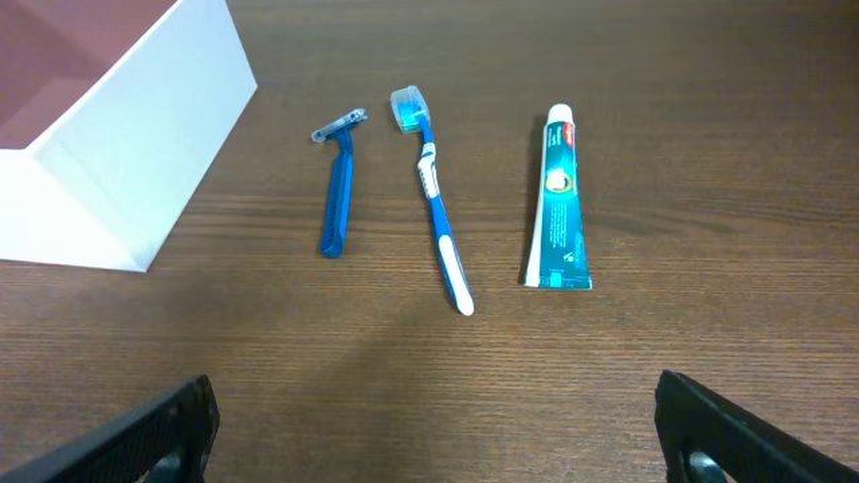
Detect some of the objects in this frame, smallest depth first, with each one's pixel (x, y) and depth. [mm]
white box: [113, 113], 224 mm
teal toothpaste tube: [557, 259], 245 mm
blue razor: [333, 240], 264 mm
blue razor: [410, 109], 327 mm

